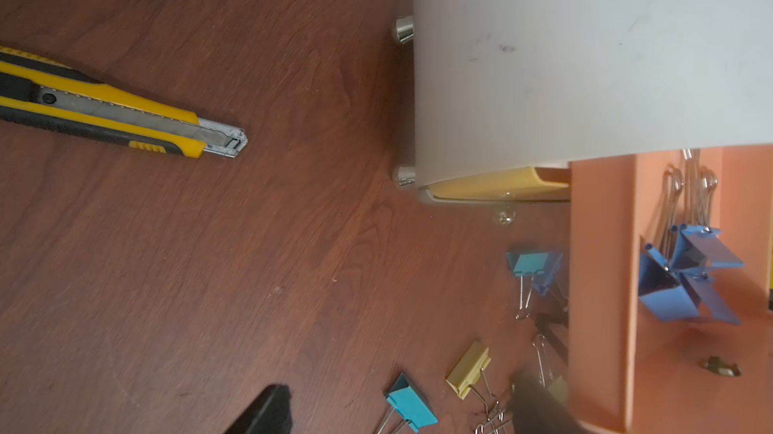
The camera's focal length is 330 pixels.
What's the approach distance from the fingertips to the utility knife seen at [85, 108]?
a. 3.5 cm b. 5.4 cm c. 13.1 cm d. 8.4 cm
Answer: c. 13.1 cm
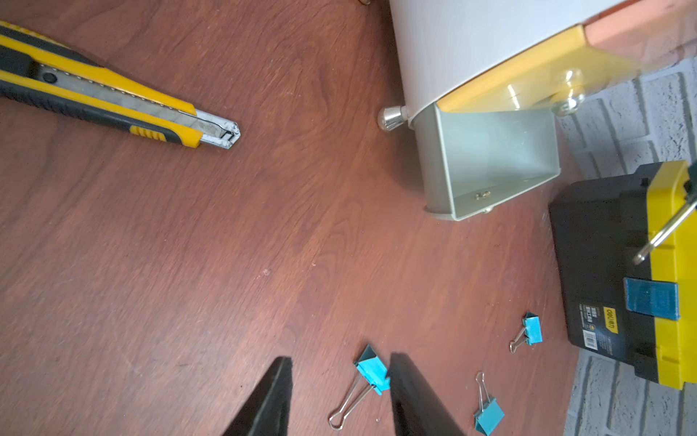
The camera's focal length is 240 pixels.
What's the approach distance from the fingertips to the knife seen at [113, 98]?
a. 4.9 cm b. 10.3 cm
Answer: b. 10.3 cm
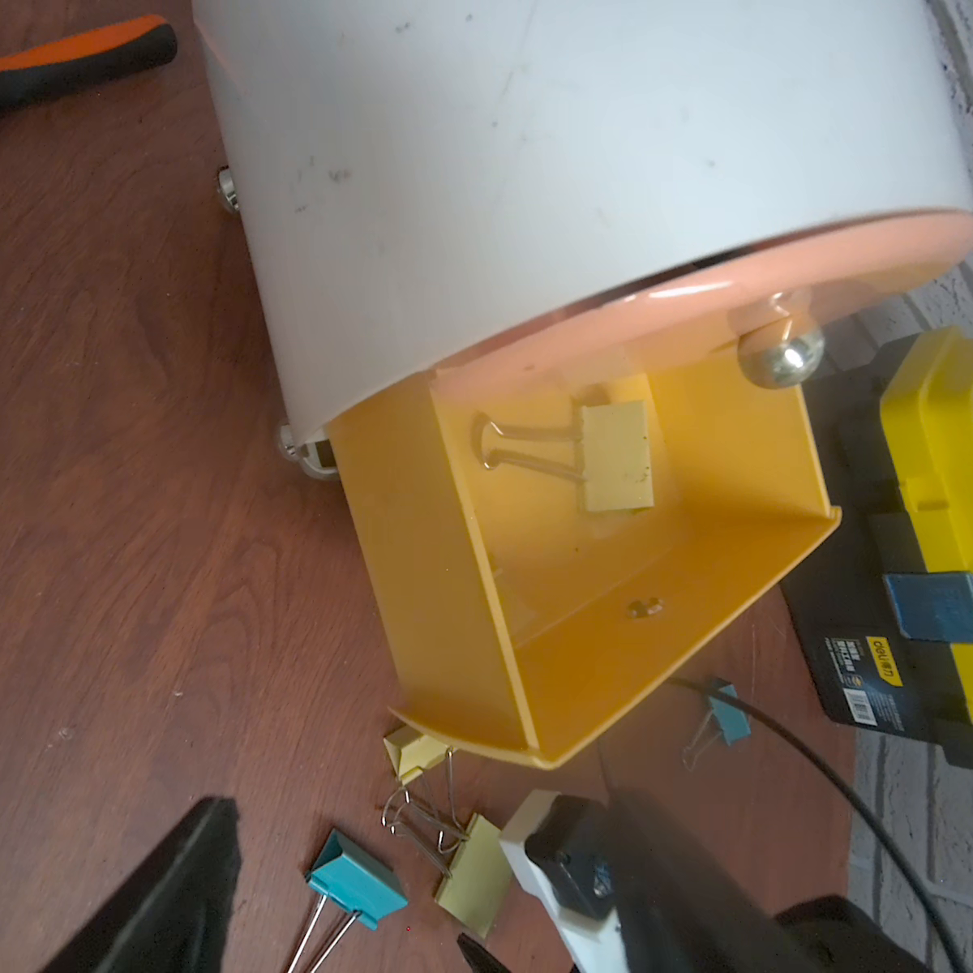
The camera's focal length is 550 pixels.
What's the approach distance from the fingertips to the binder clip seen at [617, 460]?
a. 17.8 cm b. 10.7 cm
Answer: a. 17.8 cm
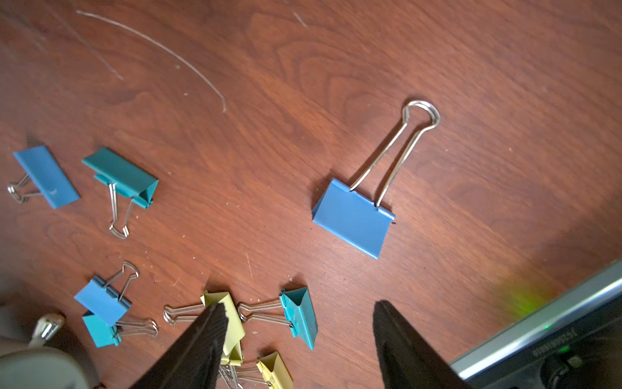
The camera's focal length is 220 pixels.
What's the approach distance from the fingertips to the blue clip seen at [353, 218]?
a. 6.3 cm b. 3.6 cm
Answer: a. 6.3 cm
